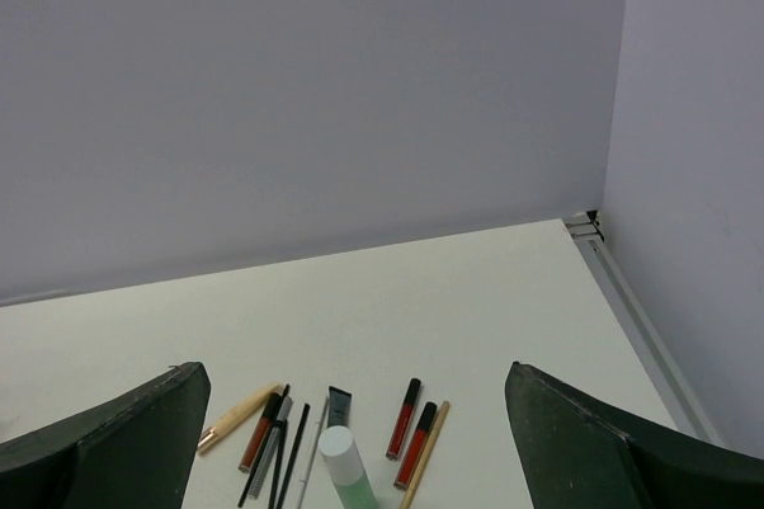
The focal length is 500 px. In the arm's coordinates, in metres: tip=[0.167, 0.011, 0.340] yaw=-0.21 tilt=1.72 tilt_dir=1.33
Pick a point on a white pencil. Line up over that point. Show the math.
White pencil: pixel (302, 488)
Where the gripper would land: below the picture
Gap right in the picture ≈ -0.131 m
Gap up in the picture ≈ 0.166 m
Picture right, in the arm's axes = (cos(yaw), sin(yaw)) = (cos(-0.21), sin(-0.21)) = (0.978, -0.208)
Picture up, in the arm's axes = (-sin(yaw), cos(yaw)) = (0.208, 0.978)
Move = gap right × picture right + gap up × picture up = -0.131 × (0.978, -0.208) + 0.166 × (0.208, 0.978) = (-0.094, 0.190) m
Target = tip + move = (0.167, 0.011) + (-0.094, 0.190) = (0.073, 0.201) m
Distance to move = √((-0.094)² + 0.190²) = 0.212 m
Lined up already (within 0.02 m)? 0.212 ≥ 0.02, so no
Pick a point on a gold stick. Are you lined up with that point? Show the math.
Gold stick: pixel (447, 405)
Where the gripper would land: below the picture
Gap right in the picture ≈ 0.027 m
Gap up in the picture ≈ 0.246 m
Picture right, in the arm's axes = (cos(yaw), sin(yaw)) = (cos(-0.21), sin(-0.21)) = (0.978, -0.208)
Picture up, in the arm's axes = (-sin(yaw), cos(yaw)) = (0.208, 0.978)
Move = gap right × picture right + gap up × picture up = 0.027 × (0.978, -0.208) + 0.246 × (0.208, 0.978) = (0.078, 0.235) m
Target = tip + move = (0.167, 0.011) + (0.078, 0.235) = (0.245, 0.246) m
Distance to move = √(0.078² + 0.235²) = 0.248 m
Lined up (within 0.02 m)? 0.248 ≥ 0.02, so no
